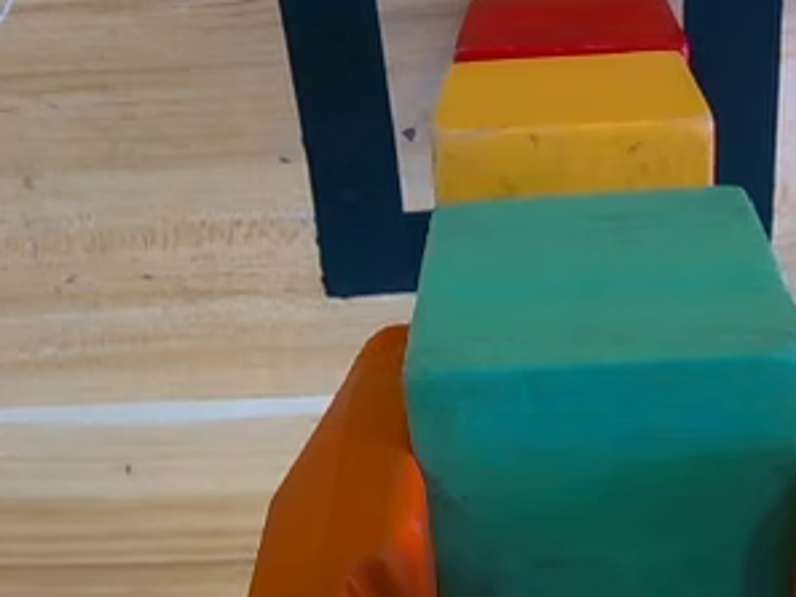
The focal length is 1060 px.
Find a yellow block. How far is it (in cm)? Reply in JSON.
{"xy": [585, 121], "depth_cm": 14.5}
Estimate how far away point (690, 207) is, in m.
0.14
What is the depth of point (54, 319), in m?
0.25
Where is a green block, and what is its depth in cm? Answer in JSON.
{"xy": [609, 389], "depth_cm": 11.3}
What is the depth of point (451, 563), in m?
0.12
